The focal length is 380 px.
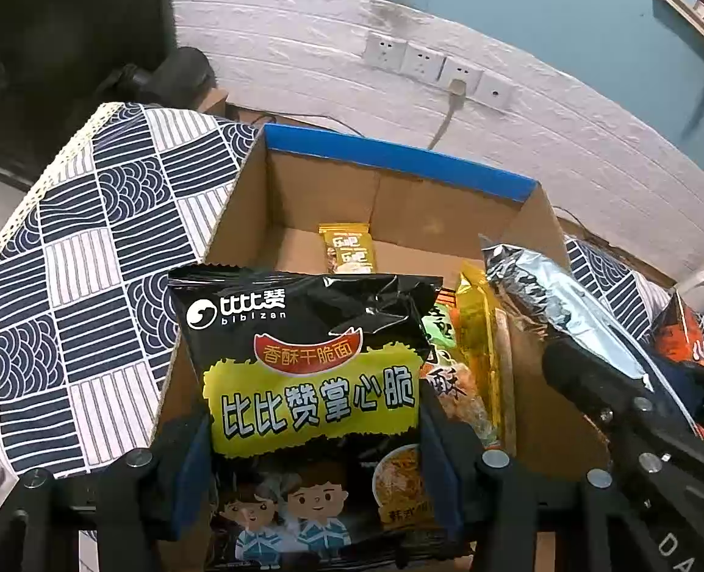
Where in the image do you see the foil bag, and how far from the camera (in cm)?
(549, 291), 13.3 cm

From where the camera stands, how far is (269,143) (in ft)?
0.87

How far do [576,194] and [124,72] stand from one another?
1150mm

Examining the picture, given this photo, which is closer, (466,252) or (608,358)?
(608,358)

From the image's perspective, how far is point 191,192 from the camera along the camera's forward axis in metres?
0.34

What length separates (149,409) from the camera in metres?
0.24

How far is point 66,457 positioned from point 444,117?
0.91 meters

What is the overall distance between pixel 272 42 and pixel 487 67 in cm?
48.6

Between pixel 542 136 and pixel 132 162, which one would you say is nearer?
pixel 132 162

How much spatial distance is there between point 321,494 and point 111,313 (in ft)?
0.86

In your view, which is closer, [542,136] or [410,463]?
[410,463]

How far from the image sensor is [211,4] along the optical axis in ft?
2.13

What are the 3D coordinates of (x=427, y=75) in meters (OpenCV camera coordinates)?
(0.176, -0.458, 0.719)

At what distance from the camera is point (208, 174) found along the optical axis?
34.9 centimetres

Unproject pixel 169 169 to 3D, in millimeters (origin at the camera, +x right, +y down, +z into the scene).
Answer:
(-188, -124, 346)

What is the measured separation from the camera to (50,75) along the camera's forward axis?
1.480 ft

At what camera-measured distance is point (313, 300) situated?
11.0cm

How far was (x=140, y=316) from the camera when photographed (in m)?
0.28

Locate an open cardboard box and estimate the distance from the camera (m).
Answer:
(379, 151), 0.266 m
